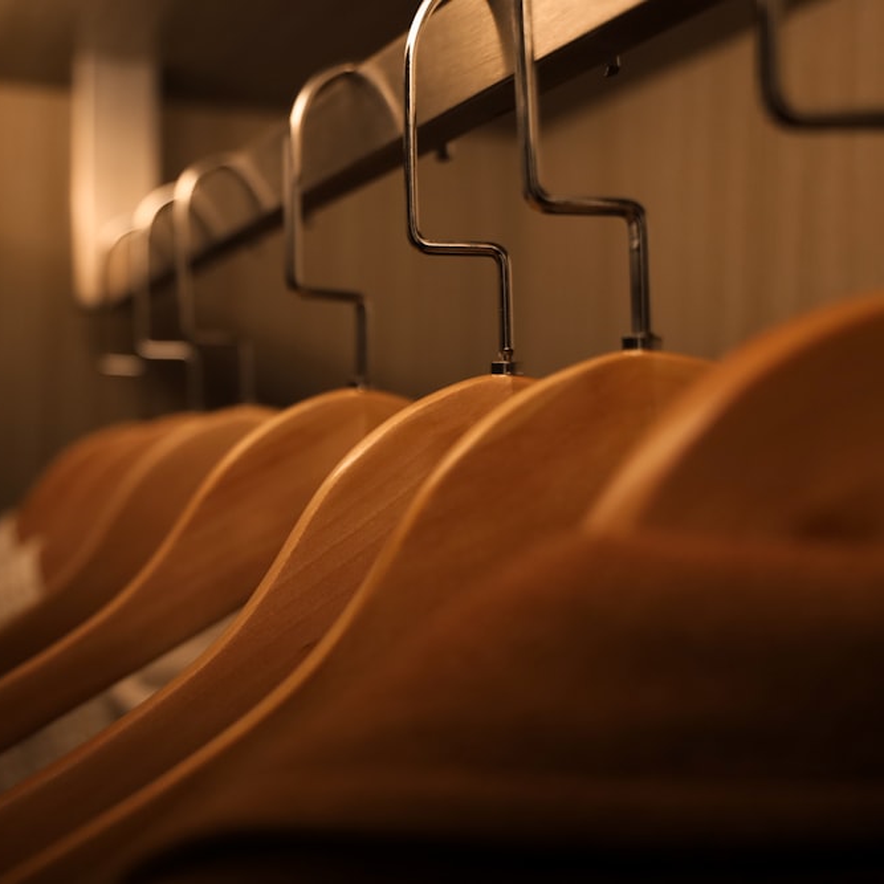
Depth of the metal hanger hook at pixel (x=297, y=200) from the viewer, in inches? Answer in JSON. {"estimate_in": 25.4}
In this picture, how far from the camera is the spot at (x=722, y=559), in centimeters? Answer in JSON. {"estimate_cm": 40.7}
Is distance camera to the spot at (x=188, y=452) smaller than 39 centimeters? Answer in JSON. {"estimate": false}
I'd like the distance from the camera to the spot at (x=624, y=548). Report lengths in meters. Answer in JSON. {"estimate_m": 0.408}
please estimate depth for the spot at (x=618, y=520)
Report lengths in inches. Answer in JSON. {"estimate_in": 16.3}
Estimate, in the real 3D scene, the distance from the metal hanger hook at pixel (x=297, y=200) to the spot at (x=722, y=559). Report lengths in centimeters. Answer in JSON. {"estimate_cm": 27.4}
